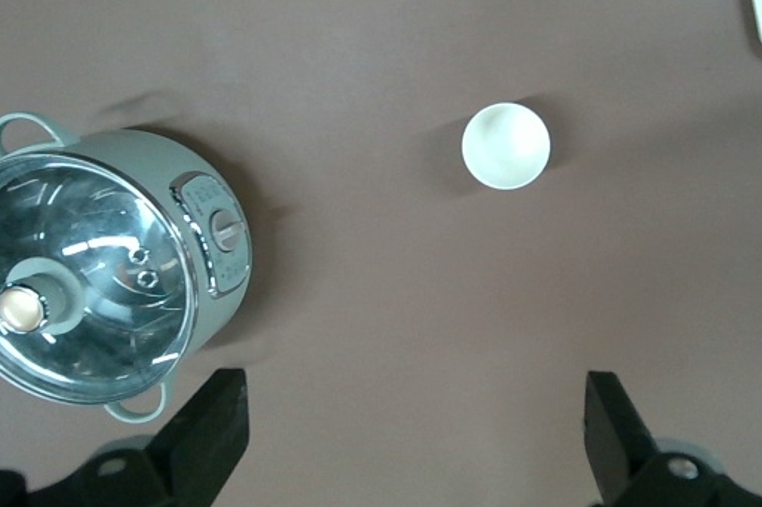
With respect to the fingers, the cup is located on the right.
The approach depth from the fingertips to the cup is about 14.7 inches.
